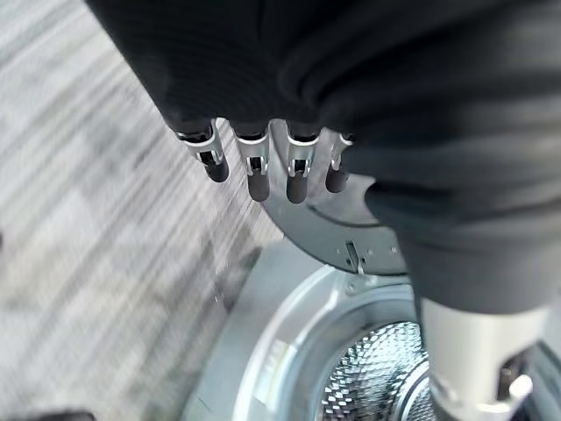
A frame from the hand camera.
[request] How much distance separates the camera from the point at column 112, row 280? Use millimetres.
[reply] 517 millimetres
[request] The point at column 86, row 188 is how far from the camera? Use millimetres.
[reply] 504 millimetres
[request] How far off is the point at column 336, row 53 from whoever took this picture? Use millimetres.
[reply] 51 millimetres
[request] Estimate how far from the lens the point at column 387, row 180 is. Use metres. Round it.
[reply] 0.06 metres
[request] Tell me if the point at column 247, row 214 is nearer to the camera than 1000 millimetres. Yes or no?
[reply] yes
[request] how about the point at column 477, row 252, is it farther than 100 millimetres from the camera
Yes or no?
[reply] no
